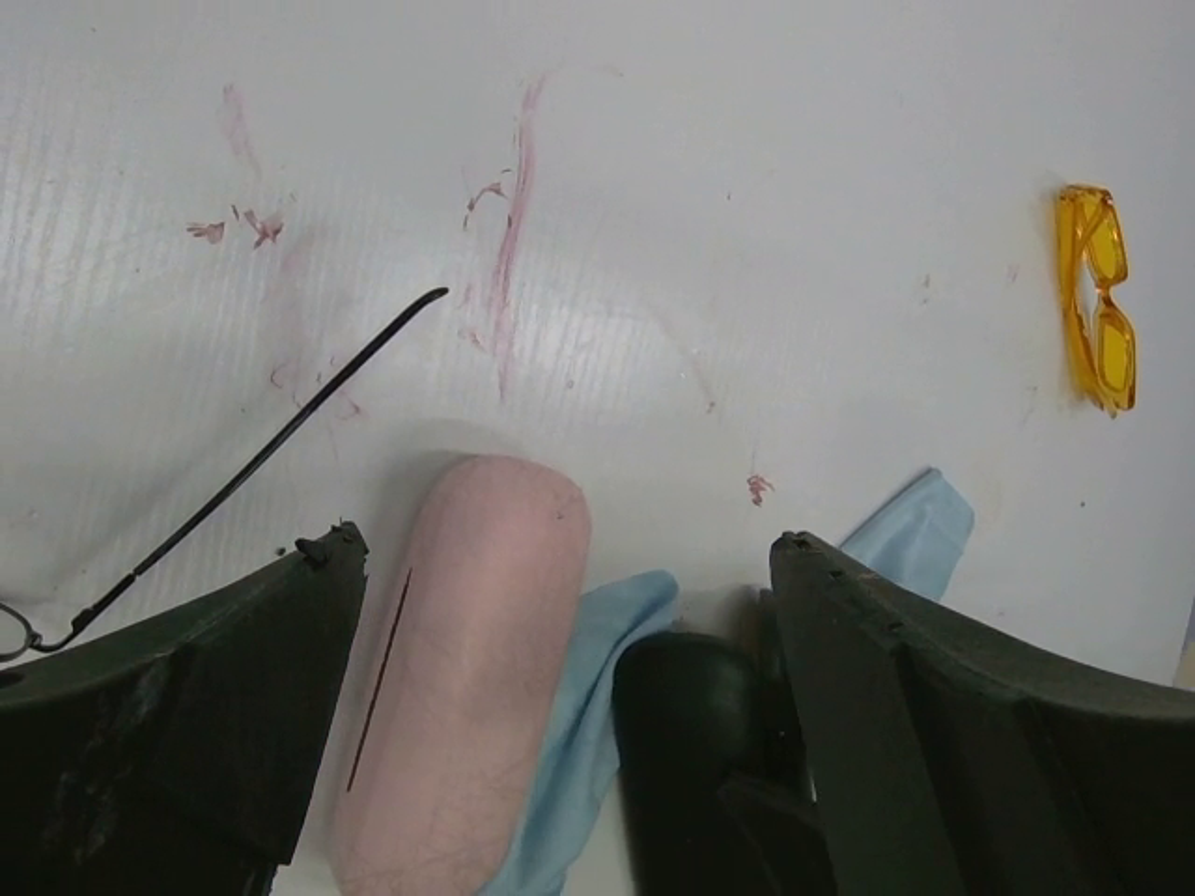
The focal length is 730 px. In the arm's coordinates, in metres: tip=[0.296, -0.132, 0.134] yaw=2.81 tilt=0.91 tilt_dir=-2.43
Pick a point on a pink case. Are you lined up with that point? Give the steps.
Pink case: pixel (478, 624)
Going straight down, the gripper lands at: (394, 476)
Offset right in the picture ≈ 0.014 m
Offset up in the picture ≈ -0.045 m
Picture right, in the arm's axes = (cos(yaw), sin(yaw)) = (cos(2.81), sin(2.81)) = (-0.946, 0.326)
Picture up, in the arm's axes = (-sin(yaw), cos(yaw)) = (-0.326, -0.946)
Move = offset right · picture right + offset up · picture up = 0.014 · (-0.946, 0.326) + (-0.045) · (-0.326, -0.946) = (0.001, 0.047) m
Target = tip + move = (0.296, -0.132) + (0.001, 0.047) = (0.297, -0.085) m
Length of the move = √(0.001² + 0.047²) = 0.047 m
Lined up (within 0.02 m)? 0.047 ≥ 0.02, so no
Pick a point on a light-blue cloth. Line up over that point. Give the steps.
Light-blue cloth: pixel (624, 611)
Going straight down, the gripper lands at: (394, 476)
Offset right in the picture ≈ 0.092 m
Offset up in the picture ≈ -0.064 m
Picture right, in the arm's axes = (cos(yaw), sin(yaw)) = (cos(2.81), sin(2.81)) = (-0.946, 0.326)
Picture up, in the arm's axes = (-sin(yaw), cos(yaw)) = (-0.326, -0.946)
Move = offset right · picture right + offset up · picture up = 0.092 · (-0.946, 0.326) + (-0.064) · (-0.326, -0.946) = (-0.066, 0.091) m
Target = tip + move = (0.296, -0.132) + (-0.066, 0.091) = (0.230, -0.041) m
Length of the move = √((-0.066)² + 0.091²) = 0.112 m
Lined up already (within 0.02 m)? 0.112 ≥ 0.02, so no
